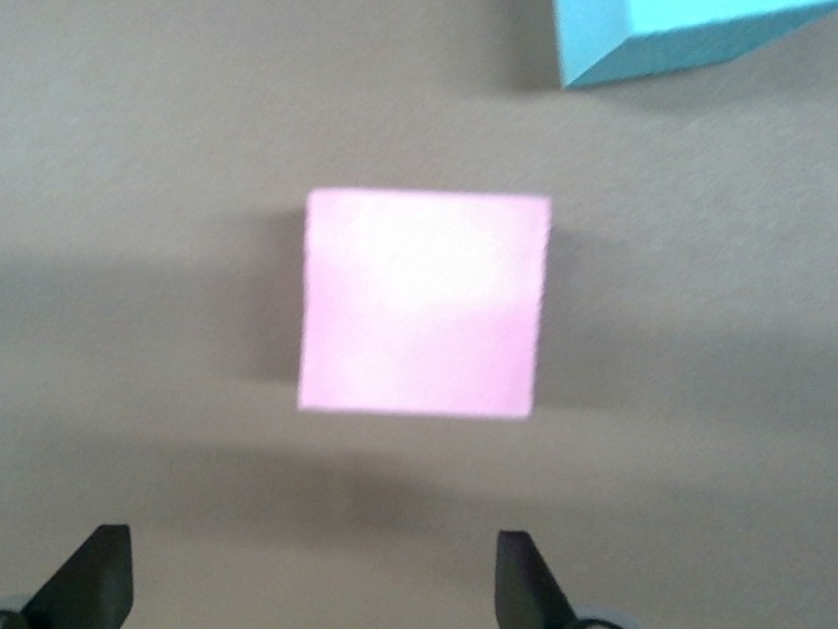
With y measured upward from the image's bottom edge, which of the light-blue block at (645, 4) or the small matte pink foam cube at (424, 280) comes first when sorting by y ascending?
the small matte pink foam cube
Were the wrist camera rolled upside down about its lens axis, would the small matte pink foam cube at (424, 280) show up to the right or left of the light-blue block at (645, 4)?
right
